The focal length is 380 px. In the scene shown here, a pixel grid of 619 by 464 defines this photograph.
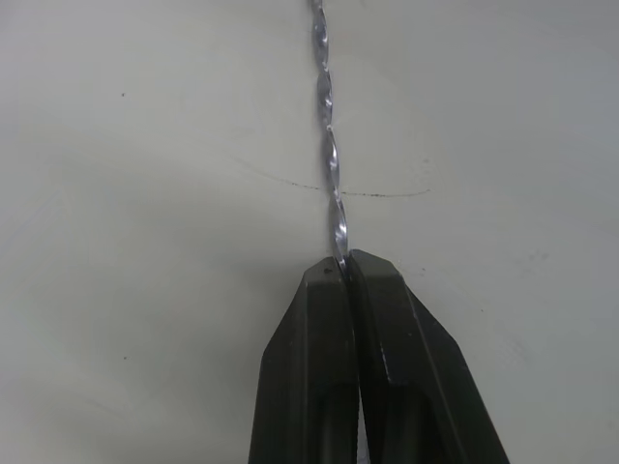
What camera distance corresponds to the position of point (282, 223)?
4.13 inches

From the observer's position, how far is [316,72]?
115 mm

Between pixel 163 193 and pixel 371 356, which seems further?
pixel 163 193

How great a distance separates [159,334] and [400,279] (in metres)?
0.06

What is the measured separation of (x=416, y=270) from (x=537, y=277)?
0.098ft

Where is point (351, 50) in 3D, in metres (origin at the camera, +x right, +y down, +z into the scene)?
(0.012, -0.055, 0.116)

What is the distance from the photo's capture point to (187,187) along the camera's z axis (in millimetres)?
110

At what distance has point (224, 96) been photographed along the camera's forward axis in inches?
4.59

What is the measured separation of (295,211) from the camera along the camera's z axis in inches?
4.15

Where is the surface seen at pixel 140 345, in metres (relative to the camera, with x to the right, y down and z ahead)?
(-0.045, 0.030, 0.100)

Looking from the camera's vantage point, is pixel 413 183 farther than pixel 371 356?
Yes

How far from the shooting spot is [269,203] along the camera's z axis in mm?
107

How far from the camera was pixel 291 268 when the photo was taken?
101mm

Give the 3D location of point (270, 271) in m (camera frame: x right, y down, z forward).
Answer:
(-0.011, 0.011, 0.102)

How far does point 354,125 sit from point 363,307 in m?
0.06

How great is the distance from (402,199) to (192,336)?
6.6 cm

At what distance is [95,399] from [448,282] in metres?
0.10

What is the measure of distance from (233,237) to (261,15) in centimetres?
7.3

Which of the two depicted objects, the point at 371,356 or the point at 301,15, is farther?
the point at 301,15

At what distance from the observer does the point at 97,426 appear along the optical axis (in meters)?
0.10

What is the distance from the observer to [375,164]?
10.7 centimetres

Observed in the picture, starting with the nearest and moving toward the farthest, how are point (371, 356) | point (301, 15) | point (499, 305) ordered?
point (371, 356)
point (499, 305)
point (301, 15)

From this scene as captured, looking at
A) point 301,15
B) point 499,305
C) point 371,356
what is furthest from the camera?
point 301,15
